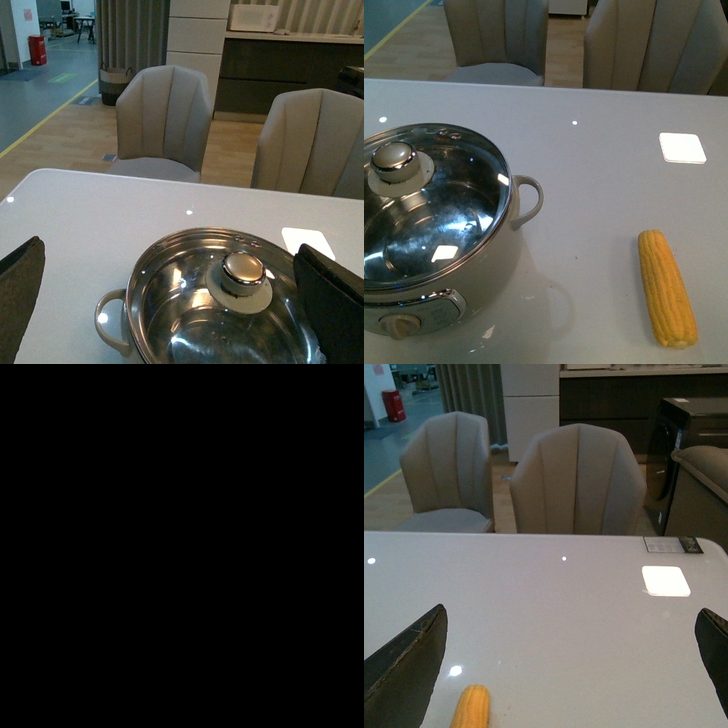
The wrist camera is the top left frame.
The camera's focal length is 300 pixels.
The forward distance from the fingertips along the approach axis to the pot located at [156, 319] is 16.7 cm.
Relative to where the gripper currently aims, the lid knob located at [243, 271] lies 9.5 cm to the right and 15.5 cm down.
Depth-wise, along the approach, the lid knob located at [243, 271] lies in front of the fingers by 14.0 cm.
